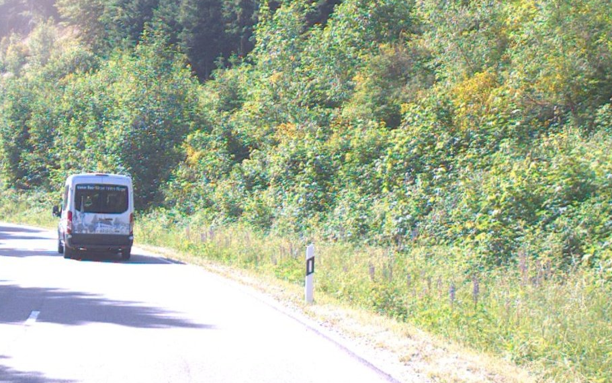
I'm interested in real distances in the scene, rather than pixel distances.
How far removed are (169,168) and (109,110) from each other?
27.7 feet

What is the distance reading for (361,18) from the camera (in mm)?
42245

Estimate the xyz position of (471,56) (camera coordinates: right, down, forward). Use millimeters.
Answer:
(5033, -3920, 33871)

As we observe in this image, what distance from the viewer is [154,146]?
5956 cm

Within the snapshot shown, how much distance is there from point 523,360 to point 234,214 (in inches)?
1256

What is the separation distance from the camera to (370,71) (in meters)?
38.6

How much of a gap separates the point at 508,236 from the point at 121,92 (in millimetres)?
44933

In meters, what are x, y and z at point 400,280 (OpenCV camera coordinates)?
(1.69, 1.54, 19.90)

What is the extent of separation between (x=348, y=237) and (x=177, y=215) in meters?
23.5

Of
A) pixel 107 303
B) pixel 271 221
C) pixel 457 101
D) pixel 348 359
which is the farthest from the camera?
pixel 271 221

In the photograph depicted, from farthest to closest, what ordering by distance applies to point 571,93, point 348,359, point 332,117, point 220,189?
point 220,189 > point 332,117 > point 571,93 > point 348,359

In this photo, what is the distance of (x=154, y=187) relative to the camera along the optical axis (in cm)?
6050

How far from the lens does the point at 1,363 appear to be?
1086cm

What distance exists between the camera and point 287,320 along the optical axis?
15.6 m

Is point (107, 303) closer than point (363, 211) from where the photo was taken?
Yes

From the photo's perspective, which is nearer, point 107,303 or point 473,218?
point 107,303

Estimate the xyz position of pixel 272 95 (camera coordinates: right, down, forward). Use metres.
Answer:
(-1.48, -4.00, 47.58)

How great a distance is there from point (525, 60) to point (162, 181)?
99.6ft

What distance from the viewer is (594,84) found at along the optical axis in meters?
27.4

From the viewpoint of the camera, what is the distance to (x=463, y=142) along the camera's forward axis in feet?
103

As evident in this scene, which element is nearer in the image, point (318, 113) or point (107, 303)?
point (107, 303)

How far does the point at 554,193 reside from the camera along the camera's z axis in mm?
21459

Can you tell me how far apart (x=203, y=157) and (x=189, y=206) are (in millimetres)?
3116
